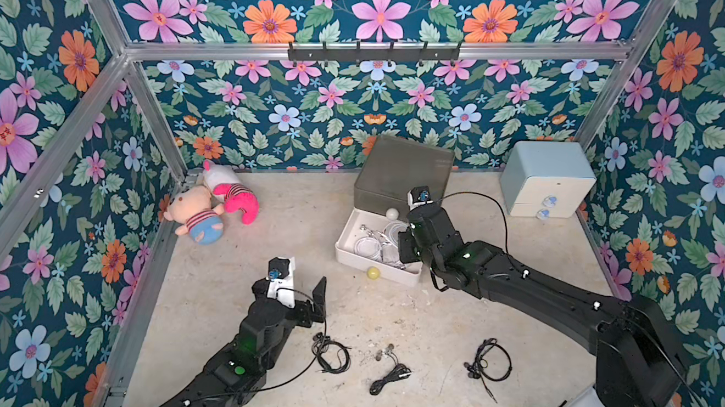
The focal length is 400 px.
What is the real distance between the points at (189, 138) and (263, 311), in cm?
73.6
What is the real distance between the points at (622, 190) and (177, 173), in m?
1.25
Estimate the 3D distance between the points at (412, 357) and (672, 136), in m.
0.73
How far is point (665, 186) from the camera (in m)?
0.88
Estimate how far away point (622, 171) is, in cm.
101.4
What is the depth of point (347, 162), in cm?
124.6
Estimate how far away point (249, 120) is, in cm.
112.2
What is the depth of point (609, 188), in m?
1.06
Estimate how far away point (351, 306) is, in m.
0.95
